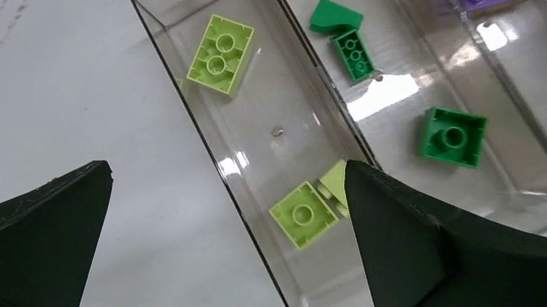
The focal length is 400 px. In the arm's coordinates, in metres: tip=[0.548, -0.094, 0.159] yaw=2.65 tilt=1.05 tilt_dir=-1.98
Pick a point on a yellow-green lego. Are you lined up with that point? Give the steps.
Yellow-green lego: pixel (303, 215)
Spot straight below the gripper: (261, 177)
Error right in the picture ≈ 0.028 m
Error up in the picture ≈ -0.025 m
Picture right, in the arm's axes = (cos(yaw), sin(yaw)) = (cos(2.65), sin(2.65)) = (-0.882, 0.472)
Picture up, in the arm's axes = (-sin(yaw), cos(yaw)) = (-0.472, -0.882)
Move = error right × picture right + error up × picture up = 0.028 × (-0.882, 0.472) + (-0.025) × (-0.472, -0.882) = (-0.013, 0.035) m
Target = tip + move = (0.548, -0.094) + (-0.013, 0.035) = (0.535, -0.059) m
Distance to move = √((-0.013)² + 0.035²) = 0.037 m
Lined up (within 0.02 m)? 0.037 ≥ 0.02, so no
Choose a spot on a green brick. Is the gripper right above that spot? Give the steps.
Green brick: pixel (451, 139)
Spot straight below the gripper: (261, 177)
Error right in the picture ≈ 0.121 m
Error up in the picture ≈ 0.020 m
Picture right, in the arm's axes = (cos(yaw), sin(yaw)) = (cos(2.65), sin(2.65)) = (-0.882, 0.472)
Picture up, in the arm's axes = (-sin(yaw), cos(yaw)) = (-0.472, -0.882)
Move = error right × picture right + error up × picture up = 0.121 × (-0.882, 0.472) + 0.020 × (-0.472, -0.882) = (-0.116, 0.039) m
Target = tip + move = (0.548, -0.094) + (-0.116, 0.039) = (0.432, -0.055) m
Distance to move = √((-0.116)² + 0.039²) = 0.122 m
Lined up (within 0.02 m)? 0.122 ≥ 0.02, so no
